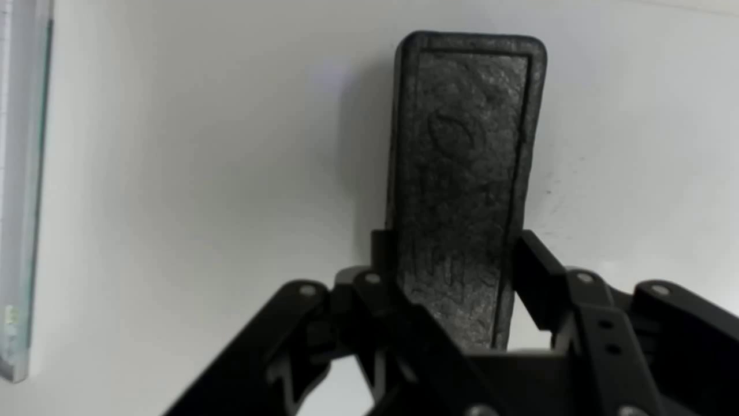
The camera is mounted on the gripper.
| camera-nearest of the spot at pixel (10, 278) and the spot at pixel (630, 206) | the spot at pixel (630, 206) |
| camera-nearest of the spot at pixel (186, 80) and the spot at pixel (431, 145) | the spot at pixel (431, 145) |
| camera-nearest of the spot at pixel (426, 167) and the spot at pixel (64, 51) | the spot at pixel (426, 167) |
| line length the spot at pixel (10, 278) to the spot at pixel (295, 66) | 259 mm |
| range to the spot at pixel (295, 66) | 223 mm |
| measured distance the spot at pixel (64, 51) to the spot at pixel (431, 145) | 258 mm |
